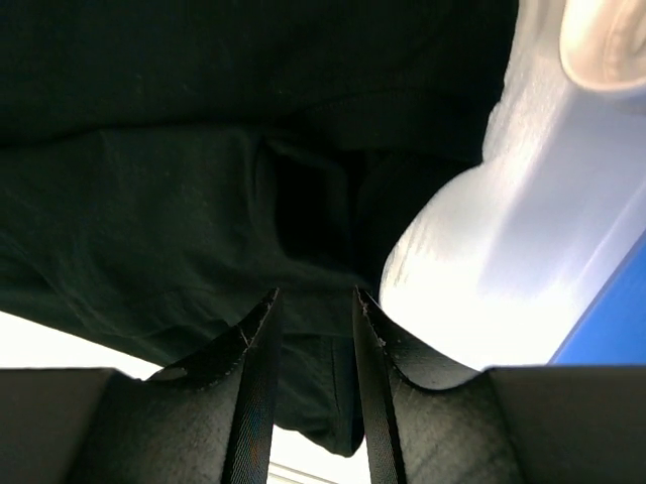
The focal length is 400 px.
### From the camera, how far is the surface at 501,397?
35 mm

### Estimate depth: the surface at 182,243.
197 mm

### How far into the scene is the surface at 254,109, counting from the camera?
158 mm

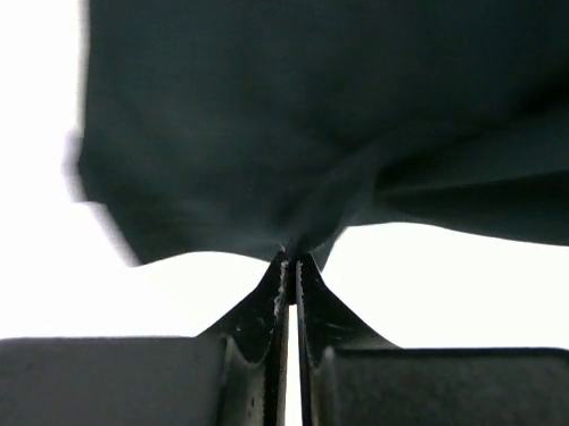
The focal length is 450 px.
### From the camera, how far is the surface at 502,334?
204 mm

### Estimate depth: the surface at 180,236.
280 mm

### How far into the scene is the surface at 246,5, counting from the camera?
176 mm

